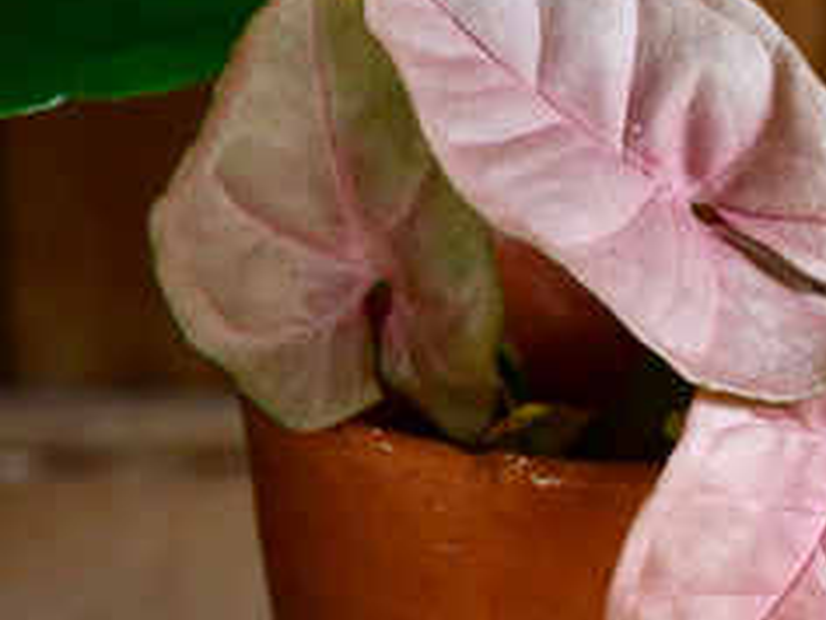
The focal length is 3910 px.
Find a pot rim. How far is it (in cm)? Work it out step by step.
Pixel: (456, 453)
Edge pixels: (246, 418), (652, 481)
Size in pixels = sqrt((652 - 246)^2 + (481 - 418)^2) = 411 px
Physical size: about 6.2 cm
Depth = focal length * physical size / size in pixels = 3910 * 6.2 / 411 = 59.0 cm
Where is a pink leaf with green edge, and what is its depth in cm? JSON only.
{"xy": [642, 138], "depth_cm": 54.2}
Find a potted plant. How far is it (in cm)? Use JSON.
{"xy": [701, 488], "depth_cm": 53.5}
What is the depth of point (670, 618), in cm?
52.9
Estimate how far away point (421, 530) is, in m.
0.60
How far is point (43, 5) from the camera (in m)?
0.63
